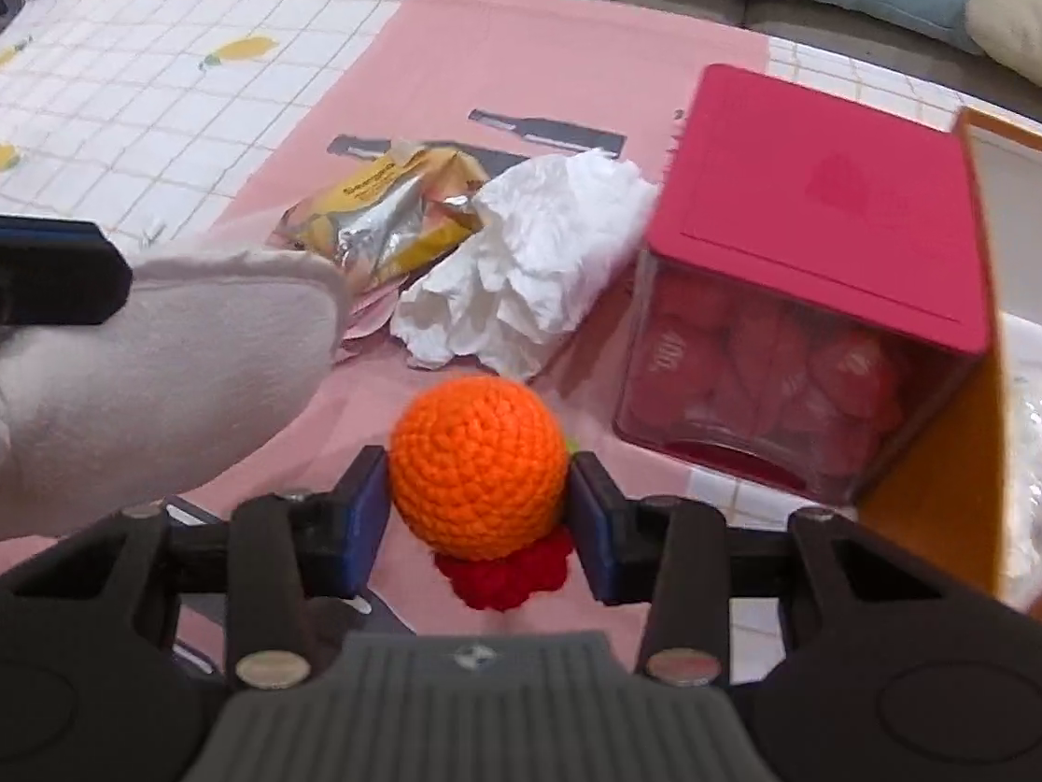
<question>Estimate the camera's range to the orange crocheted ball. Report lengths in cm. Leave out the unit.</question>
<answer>12.6</answer>
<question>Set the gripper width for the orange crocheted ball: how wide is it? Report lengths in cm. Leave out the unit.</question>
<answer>3.4</answer>
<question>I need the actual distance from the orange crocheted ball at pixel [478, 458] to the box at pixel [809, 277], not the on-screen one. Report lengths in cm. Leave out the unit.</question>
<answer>12.7</answer>
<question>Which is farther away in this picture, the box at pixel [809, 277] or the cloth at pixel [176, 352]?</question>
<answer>box</answer>
